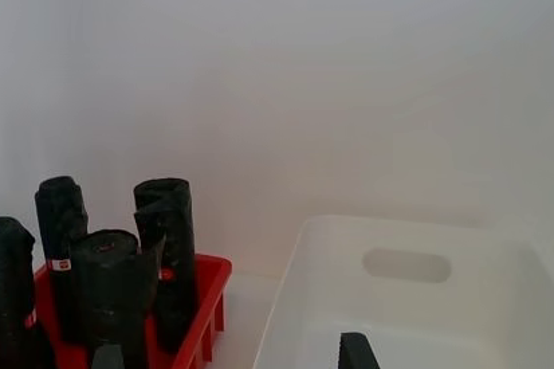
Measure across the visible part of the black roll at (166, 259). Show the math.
True size ≈ 15.9 cm
Opposite edges: (161, 178), (173, 352)
Apparent size = √((173 - 161)² + (352 - 178)²) = 174 px
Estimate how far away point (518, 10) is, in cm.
44.9
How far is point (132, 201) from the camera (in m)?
0.632
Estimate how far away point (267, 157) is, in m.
0.566
